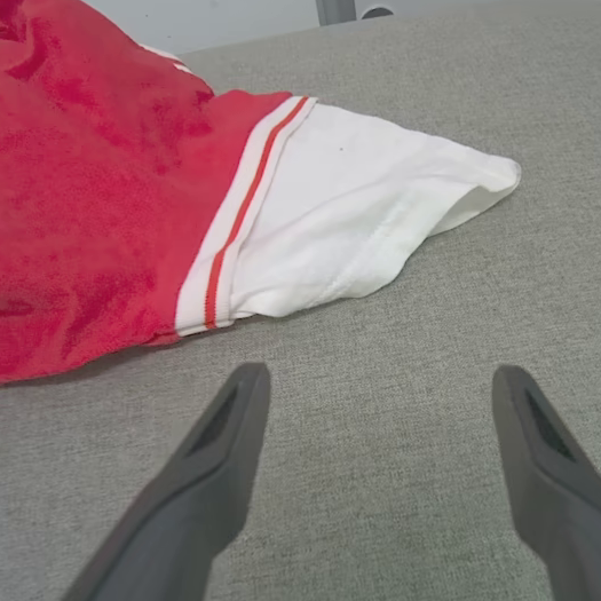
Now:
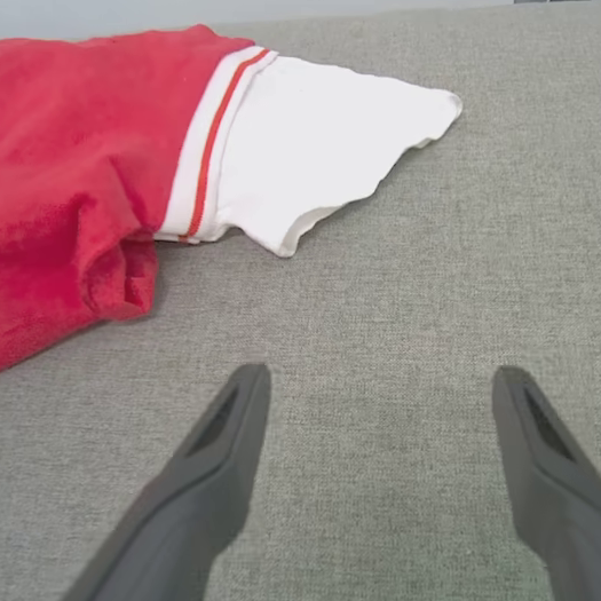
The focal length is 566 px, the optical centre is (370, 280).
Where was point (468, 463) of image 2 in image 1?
hidden
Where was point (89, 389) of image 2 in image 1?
out of view
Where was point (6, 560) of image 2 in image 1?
out of view
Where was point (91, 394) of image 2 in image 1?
out of view
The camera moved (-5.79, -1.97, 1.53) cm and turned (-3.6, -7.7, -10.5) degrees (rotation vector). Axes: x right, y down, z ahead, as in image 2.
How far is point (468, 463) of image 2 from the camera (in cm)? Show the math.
Same point in image 1: hidden, so can't triangulate
Depth ≈ 18.5 cm
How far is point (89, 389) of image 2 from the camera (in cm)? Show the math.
Same point in image 1: out of view, so can't triangulate
Depth ≈ 21.0 cm
